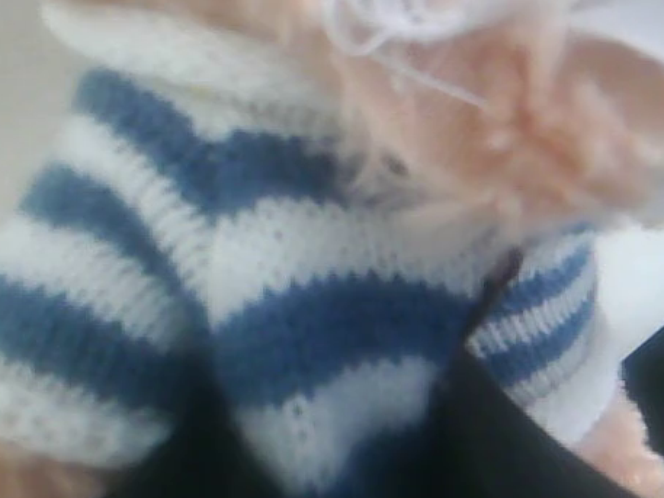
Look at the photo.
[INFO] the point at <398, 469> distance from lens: 3.0in
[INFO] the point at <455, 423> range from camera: 3.1in
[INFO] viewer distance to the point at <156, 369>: 3.0in
